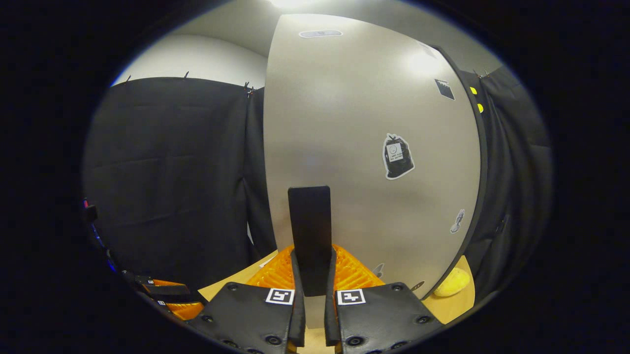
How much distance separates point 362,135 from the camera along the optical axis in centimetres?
13.8

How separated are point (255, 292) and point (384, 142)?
0.546 ft

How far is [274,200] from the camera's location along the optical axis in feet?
0.485

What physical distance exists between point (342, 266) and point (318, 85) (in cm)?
19.0

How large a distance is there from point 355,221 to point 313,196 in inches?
2.27

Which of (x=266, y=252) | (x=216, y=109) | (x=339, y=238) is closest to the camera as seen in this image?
(x=339, y=238)

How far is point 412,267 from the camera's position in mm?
141

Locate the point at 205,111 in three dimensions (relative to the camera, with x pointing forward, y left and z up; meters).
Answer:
(0.929, 0.895, 0.644)

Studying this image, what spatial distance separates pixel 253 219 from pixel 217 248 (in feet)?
1.426

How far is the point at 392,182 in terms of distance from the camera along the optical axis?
0.138 m

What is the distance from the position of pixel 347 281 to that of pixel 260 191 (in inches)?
47.30

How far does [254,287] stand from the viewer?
0.064 meters

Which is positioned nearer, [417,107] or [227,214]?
[417,107]

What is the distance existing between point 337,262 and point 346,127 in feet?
0.440

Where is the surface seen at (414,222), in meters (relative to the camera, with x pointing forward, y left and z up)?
(0.137, -0.104, -0.050)

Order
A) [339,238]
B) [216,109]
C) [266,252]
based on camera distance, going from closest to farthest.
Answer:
[339,238] → [216,109] → [266,252]

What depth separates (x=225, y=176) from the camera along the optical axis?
1098 millimetres

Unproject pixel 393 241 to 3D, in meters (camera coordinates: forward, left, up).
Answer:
(0.142, -0.084, -0.074)

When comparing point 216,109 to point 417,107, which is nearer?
point 417,107

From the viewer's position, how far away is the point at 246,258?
3.703ft

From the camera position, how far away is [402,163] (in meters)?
0.134

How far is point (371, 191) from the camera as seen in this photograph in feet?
0.464
